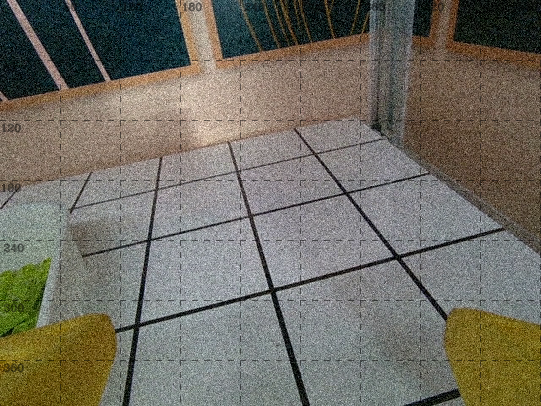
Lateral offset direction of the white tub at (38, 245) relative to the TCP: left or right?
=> Left, judging by the image.
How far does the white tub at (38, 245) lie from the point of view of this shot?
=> The camera is 28.4 cm from the white tub at (38, 245).
